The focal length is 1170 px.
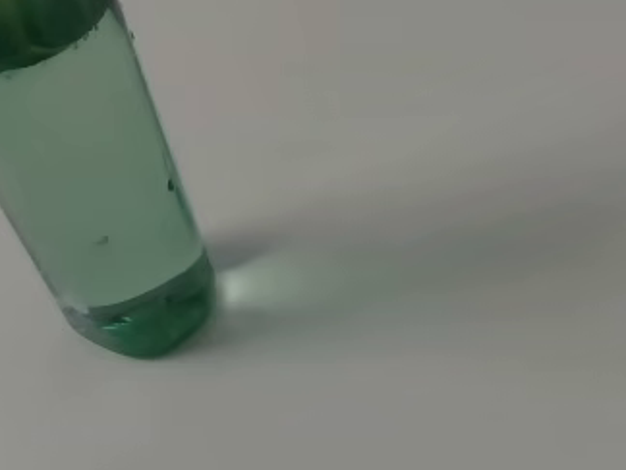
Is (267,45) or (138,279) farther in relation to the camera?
(267,45)

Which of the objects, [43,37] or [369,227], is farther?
[369,227]

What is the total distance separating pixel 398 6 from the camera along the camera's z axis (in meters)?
0.608

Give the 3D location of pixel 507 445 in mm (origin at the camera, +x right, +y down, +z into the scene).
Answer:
(72, 78, 429)

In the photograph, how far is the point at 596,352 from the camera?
1.473 ft

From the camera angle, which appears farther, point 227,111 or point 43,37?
point 227,111

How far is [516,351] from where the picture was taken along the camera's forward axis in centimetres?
45.6

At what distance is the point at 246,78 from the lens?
23.15 inches

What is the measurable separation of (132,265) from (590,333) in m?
0.179

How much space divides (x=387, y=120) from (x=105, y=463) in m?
0.206

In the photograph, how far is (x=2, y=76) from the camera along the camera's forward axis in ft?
1.230

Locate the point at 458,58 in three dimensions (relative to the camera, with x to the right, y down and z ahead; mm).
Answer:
(71, -86, 574)

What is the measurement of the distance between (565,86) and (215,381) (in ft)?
0.717

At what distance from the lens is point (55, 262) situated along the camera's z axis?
1.468 ft

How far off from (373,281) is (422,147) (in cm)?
8.0

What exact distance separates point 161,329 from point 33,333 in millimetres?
61

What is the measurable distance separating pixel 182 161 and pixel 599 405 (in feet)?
0.755

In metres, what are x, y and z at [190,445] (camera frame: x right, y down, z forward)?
(-0.047, 0.080, 0.452)

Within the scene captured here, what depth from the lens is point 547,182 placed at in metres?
0.512

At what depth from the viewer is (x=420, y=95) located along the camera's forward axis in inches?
22.07

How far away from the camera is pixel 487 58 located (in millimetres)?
571
